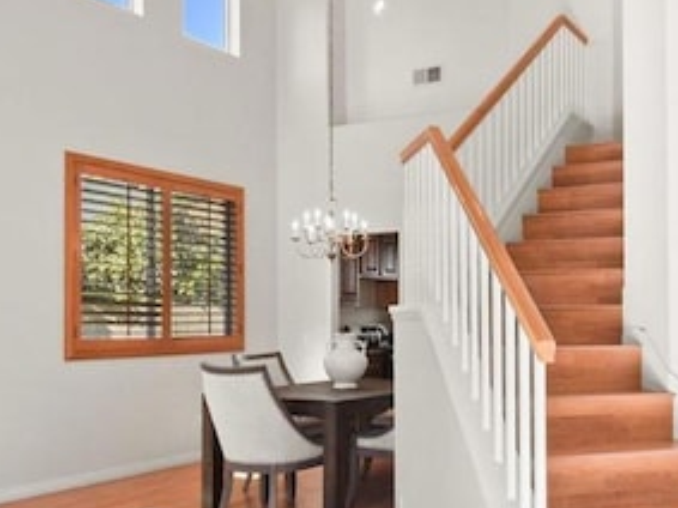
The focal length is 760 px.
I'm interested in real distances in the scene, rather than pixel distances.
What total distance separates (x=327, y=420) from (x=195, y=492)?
6.06 feet

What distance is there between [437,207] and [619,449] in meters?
1.34

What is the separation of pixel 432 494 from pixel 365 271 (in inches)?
234

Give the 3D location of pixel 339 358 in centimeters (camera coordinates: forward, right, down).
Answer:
(519, 2, 71)

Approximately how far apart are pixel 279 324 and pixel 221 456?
3160 mm

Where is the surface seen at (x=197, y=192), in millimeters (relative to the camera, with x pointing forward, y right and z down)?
(7389, -1236, -537)

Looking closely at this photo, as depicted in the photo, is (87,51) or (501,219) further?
(87,51)

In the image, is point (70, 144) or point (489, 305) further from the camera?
point (70, 144)

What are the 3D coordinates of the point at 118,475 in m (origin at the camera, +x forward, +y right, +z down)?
(6.44, -1.73, 1.81)

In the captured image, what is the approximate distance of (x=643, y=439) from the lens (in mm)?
3282

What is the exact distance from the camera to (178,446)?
6.97 m

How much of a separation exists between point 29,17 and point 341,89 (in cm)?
309

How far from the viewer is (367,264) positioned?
9.02 meters

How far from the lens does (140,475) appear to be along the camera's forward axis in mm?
6557

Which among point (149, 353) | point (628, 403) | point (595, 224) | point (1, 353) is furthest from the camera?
point (149, 353)

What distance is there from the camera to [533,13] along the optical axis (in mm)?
7122

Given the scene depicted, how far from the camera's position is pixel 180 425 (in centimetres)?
699

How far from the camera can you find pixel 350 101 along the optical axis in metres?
8.34

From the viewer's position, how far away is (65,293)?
20.5 ft

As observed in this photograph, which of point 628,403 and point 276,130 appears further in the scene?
point 276,130

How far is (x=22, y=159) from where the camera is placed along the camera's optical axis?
6.05 meters

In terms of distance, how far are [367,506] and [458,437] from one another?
7.53ft

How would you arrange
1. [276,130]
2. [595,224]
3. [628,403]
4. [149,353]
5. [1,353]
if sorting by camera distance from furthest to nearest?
[276,130], [149,353], [1,353], [595,224], [628,403]
